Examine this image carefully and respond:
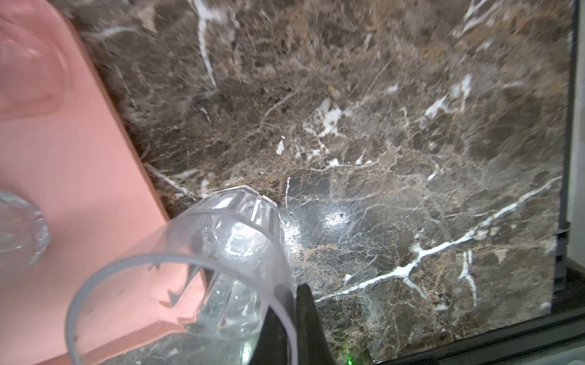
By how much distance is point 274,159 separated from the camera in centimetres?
17.6

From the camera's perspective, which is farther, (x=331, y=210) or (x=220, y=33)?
(x=331, y=210)

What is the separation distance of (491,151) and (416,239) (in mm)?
100

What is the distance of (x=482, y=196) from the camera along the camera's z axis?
0.20m

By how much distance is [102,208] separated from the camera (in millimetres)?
174

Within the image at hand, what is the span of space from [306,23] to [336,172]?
0.11m

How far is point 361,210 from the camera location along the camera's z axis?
191 millimetres

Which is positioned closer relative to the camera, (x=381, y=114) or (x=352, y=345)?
(x=381, y=114)

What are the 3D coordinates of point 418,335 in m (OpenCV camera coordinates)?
(0.142, 0.164, 0.231)

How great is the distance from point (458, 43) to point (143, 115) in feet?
0.84

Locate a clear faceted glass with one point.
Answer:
(234, 233)

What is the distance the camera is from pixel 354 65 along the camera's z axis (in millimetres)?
163

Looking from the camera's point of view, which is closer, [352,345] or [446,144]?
[446,144]

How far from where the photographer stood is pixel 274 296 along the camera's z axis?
82mm

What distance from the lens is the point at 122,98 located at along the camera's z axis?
0.16 meters

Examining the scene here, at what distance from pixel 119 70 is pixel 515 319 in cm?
45.5

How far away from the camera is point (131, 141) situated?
16.6 cm

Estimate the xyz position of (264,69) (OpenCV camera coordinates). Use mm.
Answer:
(-22, -82, 160)
